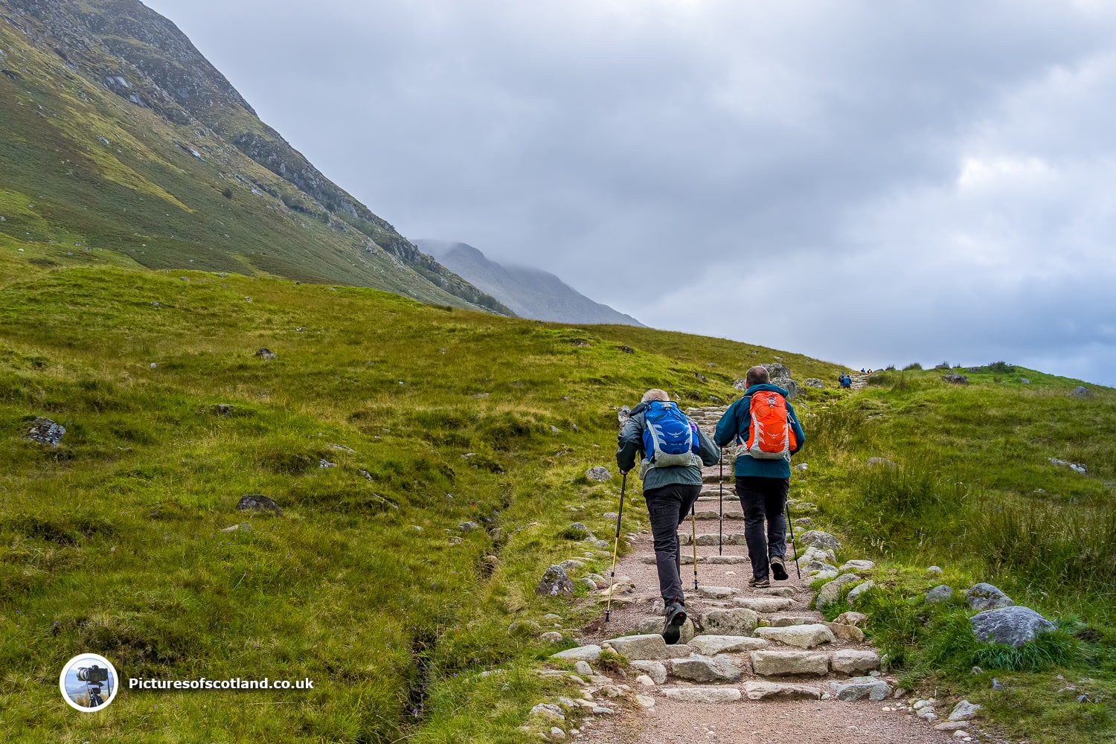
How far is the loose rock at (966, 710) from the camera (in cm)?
525.4
